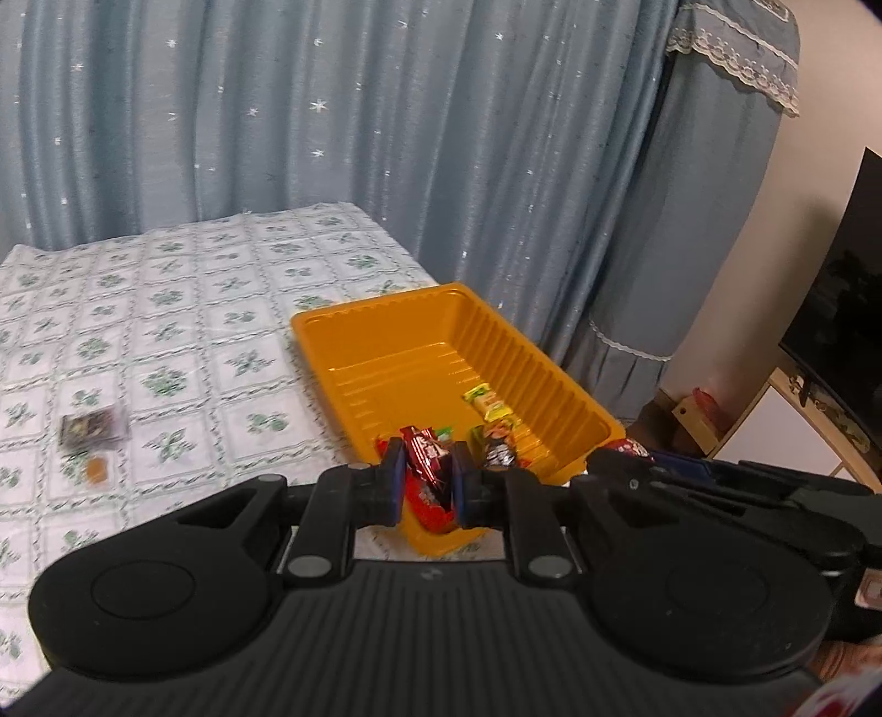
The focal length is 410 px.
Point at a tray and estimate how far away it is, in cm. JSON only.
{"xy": [393, 362], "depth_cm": 46.2}
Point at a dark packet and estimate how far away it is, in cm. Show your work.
Position in the image: (430, 461)
Edge pixels: (416, 475), (448, 451)
Apparent size = √((448 − 416)² + (475 − 451)²) = 40 px
Real size ≈ 1.4 cm
Distance = focal length × real size ÷ apparent size = 410 × 1.4 ÷ 40 = 14.3 cm
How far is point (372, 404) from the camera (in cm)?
40.9
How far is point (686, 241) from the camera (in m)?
1.022
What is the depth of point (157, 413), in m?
0.343
